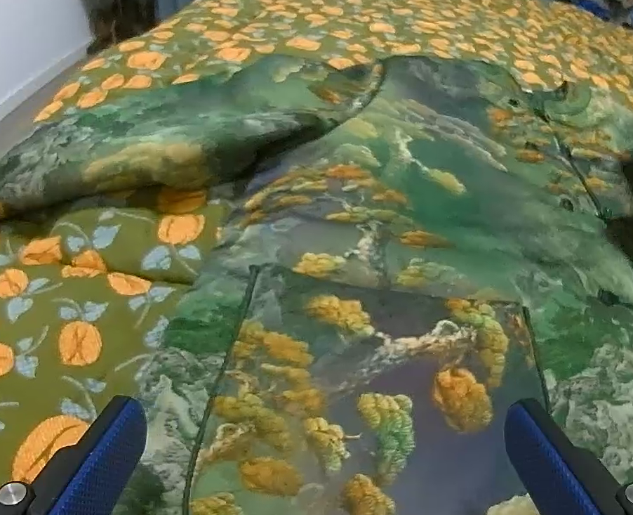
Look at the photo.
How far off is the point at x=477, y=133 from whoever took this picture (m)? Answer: 0.349 metres
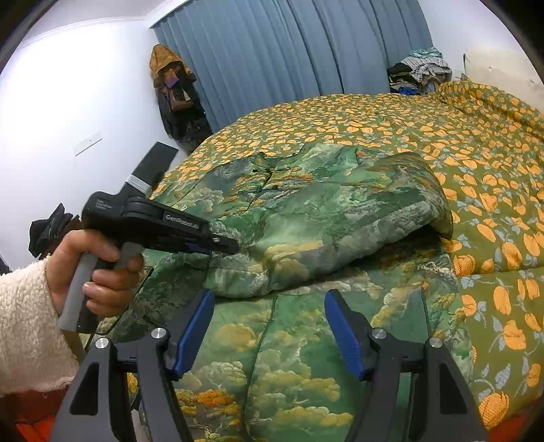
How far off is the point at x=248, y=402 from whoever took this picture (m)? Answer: 0.113 metres
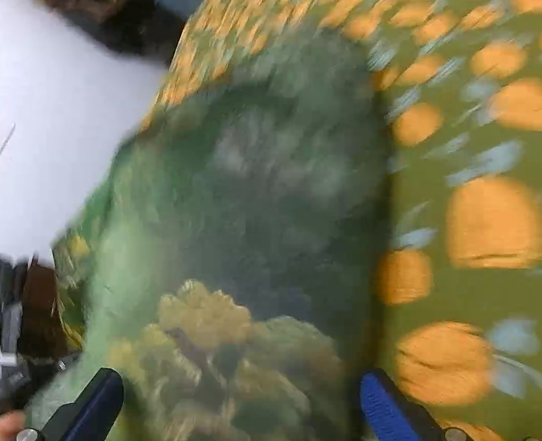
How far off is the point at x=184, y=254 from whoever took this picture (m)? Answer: 0.119 metres
